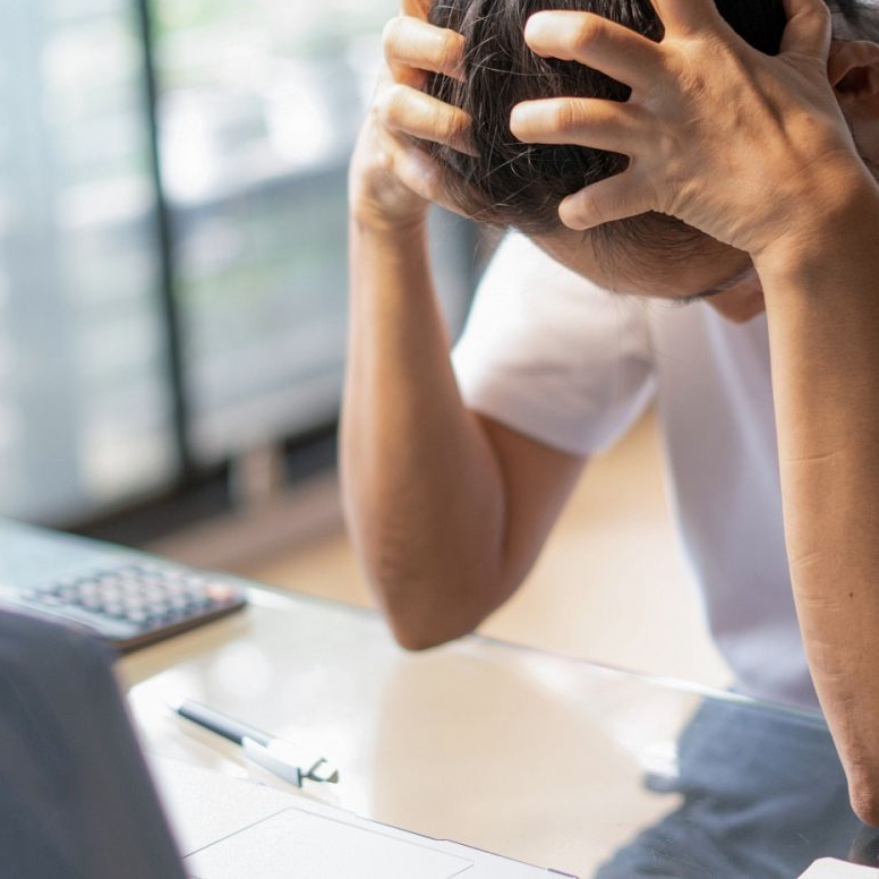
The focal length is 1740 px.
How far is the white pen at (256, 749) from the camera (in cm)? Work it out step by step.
Edges: (172, 709), (338, 782)
Real span parallel to the image plane ~ 9.2 cm
Span in the image = sqrt((338 - 172)**2 + (782 - 709)**2) = 181 px
Distance = focal length * real span / span in the image = 1740 * 9.2 / 181 = 88.4 cm
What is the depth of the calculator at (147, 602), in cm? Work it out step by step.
Edges: (23, 595), (244, 605)
Real span parallel to the image plane ~ 13.5 cm
Span in the image = sqrt((244 - 23)**2 + (605 - 595)**2) = 221 px
Distance = focal length * real span / span in the image = 1740 * 13.5 / 221 = 106.3 cm
